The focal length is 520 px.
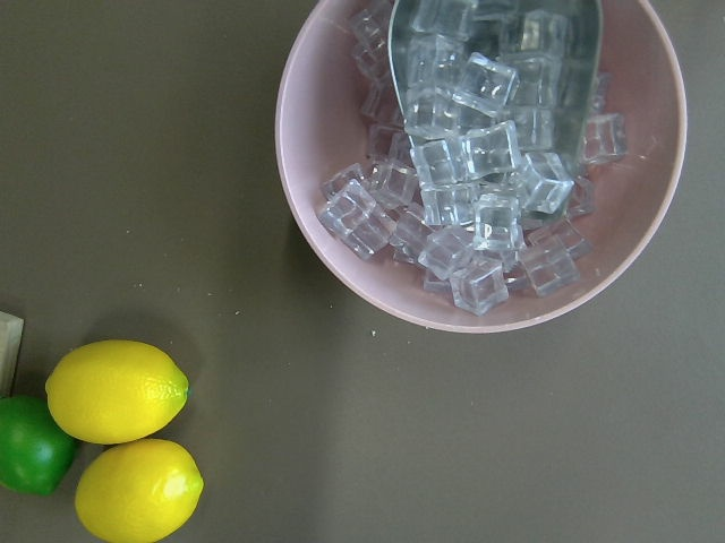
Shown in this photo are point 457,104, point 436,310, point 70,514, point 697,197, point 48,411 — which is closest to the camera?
point 457,104

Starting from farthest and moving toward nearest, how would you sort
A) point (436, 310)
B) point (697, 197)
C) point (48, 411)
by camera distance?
point (48, 411)
point (697, 197)
point (436, 310)

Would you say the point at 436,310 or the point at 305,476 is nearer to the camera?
the point at 436,310

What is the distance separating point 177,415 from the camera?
0.38 metres

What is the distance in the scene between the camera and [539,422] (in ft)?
1.18

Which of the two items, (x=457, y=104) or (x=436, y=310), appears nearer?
(x=457, y=104)

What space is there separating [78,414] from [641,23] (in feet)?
1.25

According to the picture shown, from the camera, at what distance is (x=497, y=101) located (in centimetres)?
25.9

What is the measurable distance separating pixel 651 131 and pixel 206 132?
273 mm

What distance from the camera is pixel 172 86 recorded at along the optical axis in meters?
0.36

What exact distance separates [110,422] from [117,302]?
0.296 ft

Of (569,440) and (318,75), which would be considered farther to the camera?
(569,440)

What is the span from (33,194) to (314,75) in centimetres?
23.7

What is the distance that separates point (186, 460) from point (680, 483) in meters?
0.34

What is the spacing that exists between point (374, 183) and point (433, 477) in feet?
0.69

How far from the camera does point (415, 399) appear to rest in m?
0.37

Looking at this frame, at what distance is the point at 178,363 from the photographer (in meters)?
0.38

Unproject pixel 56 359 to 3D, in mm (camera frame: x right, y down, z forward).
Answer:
(-226, 66, 385)

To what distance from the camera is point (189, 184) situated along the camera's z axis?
365 mm

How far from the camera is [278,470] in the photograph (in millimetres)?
378

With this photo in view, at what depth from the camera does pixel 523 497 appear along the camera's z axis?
365 millimetres

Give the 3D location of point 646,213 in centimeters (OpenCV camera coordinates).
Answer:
(14.1, -2.8, 26.1)

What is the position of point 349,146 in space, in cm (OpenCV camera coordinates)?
(-0.9, -7.8, 33.1)
